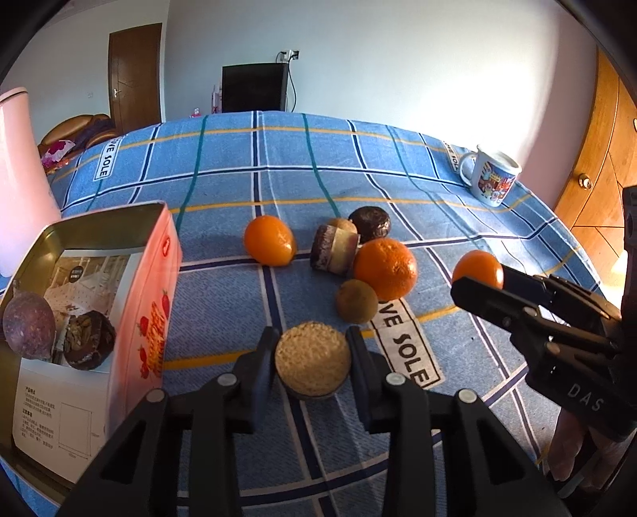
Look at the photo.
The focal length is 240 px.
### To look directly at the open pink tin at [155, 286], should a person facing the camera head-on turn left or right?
right

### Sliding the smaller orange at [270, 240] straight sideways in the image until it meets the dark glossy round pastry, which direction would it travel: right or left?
right

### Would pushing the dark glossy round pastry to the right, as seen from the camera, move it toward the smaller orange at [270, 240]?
no

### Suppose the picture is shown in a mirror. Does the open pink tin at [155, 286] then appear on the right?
yes

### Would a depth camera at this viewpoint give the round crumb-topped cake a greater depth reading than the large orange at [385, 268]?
no

